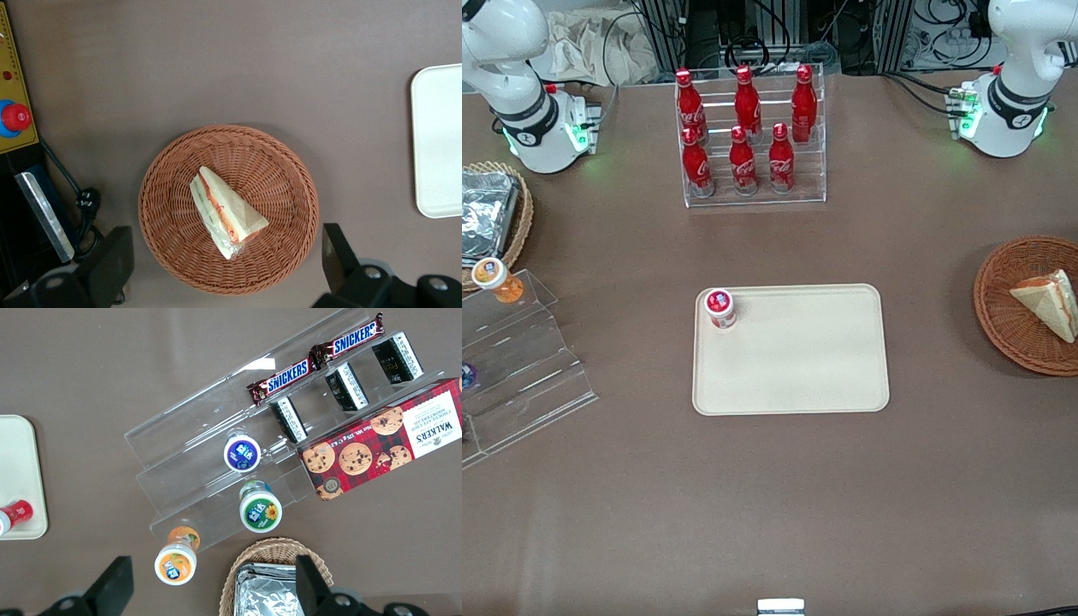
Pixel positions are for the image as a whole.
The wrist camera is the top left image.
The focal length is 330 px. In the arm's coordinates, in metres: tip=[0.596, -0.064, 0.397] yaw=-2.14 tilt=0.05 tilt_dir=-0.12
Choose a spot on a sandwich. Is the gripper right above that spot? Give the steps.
Sandwich: at (225, 212)
Spot straight below the gripper: (267, 123)
Offset right in the picture ≈ -0.062 m
Offset up in the picture ≈ -0.120 m
Picture right, in the arm's axes = (cos(yaw), sin(yaw)) = (cos(-2.14), sin(-2.14)) = (-0.539, -0.842)
Picture up, in the arm's axes = (-sin(yaw), cos(yaw)) = (0.842, -0.539)
Move = offset right · picture right + offset up · picture up = -0.062 · (-0.539, -0.842) + (-0.120) · (0.842, -0.539) = (-0.068, 0.117) m
New position = tip + move = (0.596, -0.064) + (-0.068, 0.117) = (0.528, 0.053) m
Distance to move = √((-0.068)² + 0.117²) = 0.135 m
Lined up (within 0.02 m)? 0.135 ≥ 0.02, so no
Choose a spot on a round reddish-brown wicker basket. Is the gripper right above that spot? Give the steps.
Round reddish-brown wicker basket: at (166, 190)
Spot straight below the gripper: (267, 123)
Offset right in the picture ≈ -0.175 m
Offset up in the picture ≈ -0.113 m
Picture right, in the arm's axes = (cos(yaw), sin(yaw)) = (cos(-2.14), sin(-2.14)) = (-0.539, -0.842)
Picture up, in the arm's axes = (-sin(yaw), cos(yaw)) = (0.842, -0.539)
Move = offset right · picture right + offset up · picture up = -0.175 · (-0.539, -0.842) + (-0.113) · (0.842, -0.539) = (-0.001, 0.208) m
New position = tip + move = (0.596, -0.064) + (-0.001, 0.208) = (0.595, 0.144) m
Distance to move = √((-0.001)² + 0.208²) = 0.208 m
Lined up (within 0.02 m)? 0.208 ≥ 0.02, so no
